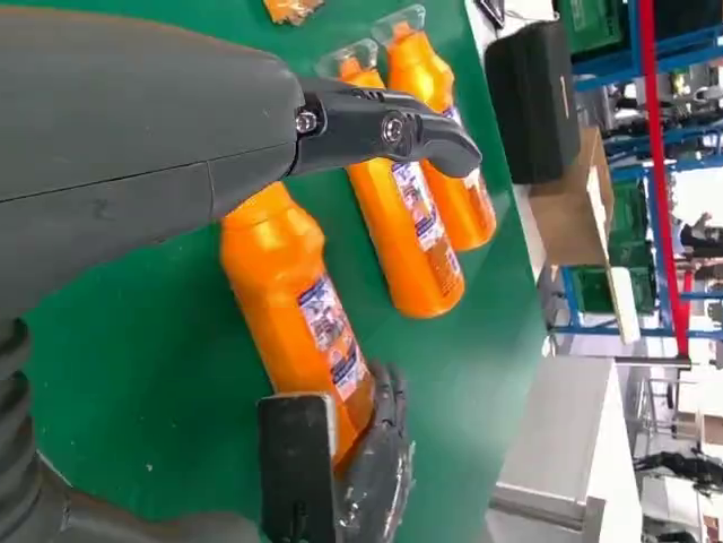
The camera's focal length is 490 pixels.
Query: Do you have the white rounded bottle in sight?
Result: Nope.
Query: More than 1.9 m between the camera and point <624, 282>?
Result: Nope.
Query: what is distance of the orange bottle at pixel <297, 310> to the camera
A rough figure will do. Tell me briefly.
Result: Depth: 0.35 m.
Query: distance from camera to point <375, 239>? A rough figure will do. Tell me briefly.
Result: 0.52 m.
